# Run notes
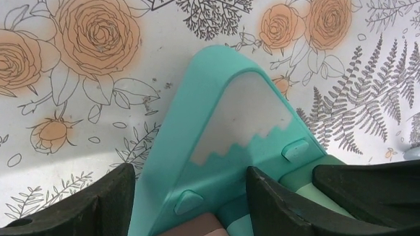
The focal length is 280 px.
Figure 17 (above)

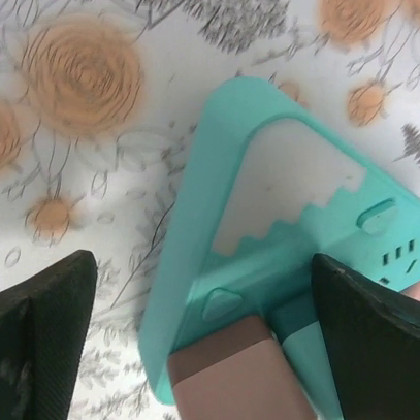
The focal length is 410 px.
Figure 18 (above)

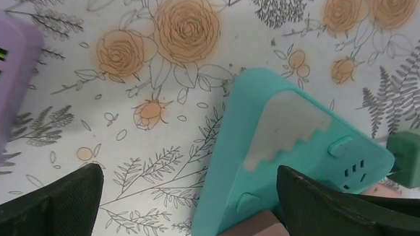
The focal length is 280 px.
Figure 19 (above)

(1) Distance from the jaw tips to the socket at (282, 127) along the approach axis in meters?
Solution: 0.018 m
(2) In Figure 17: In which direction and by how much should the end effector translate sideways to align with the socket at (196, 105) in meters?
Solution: right 0.003 m
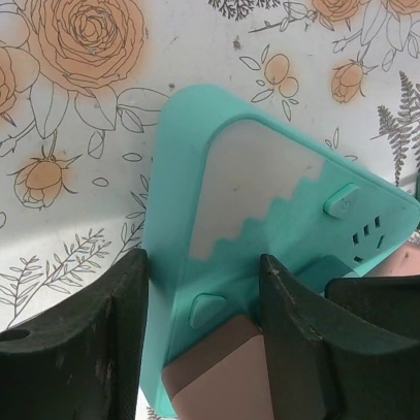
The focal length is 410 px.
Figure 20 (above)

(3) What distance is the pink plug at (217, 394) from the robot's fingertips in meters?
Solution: 0.046 m
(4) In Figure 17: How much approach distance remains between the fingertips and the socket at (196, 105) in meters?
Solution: 0.010 m
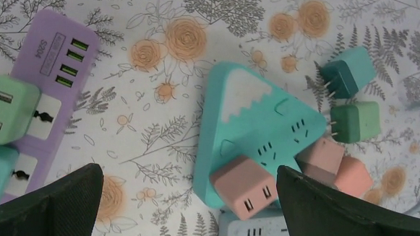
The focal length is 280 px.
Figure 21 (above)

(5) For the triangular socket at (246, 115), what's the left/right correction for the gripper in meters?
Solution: right 0.052 m
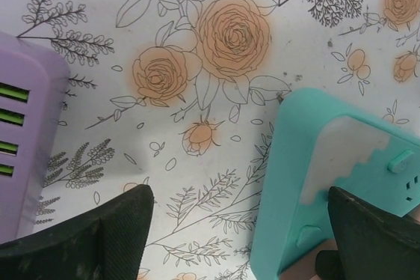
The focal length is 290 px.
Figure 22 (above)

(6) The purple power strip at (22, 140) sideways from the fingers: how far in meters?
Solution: left 0.083 m
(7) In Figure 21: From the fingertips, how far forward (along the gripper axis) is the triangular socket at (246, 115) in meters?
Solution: 0.094 m
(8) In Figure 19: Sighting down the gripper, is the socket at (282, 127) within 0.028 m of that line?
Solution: no
